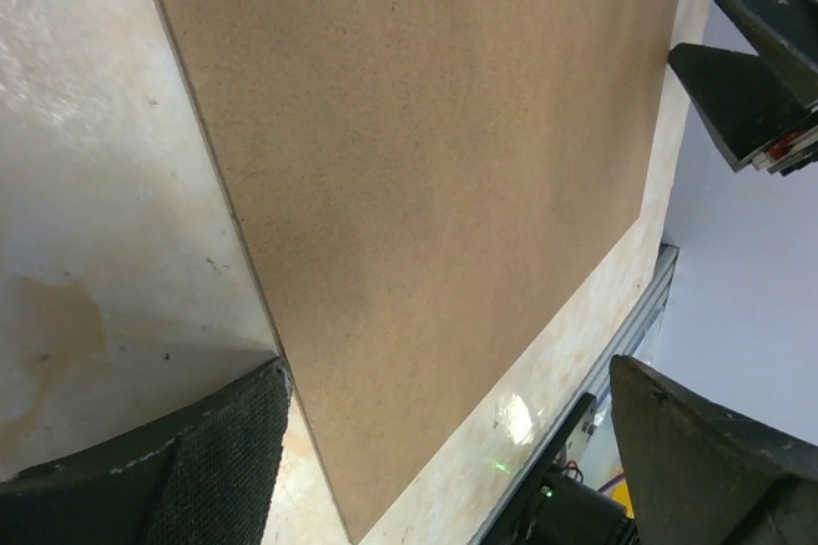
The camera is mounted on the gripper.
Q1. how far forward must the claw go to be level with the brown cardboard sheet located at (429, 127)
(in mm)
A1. The brown cardboard sheet located at (429, 127) is 64 mm ahead.

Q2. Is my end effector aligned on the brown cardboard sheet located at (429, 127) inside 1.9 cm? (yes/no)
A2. No

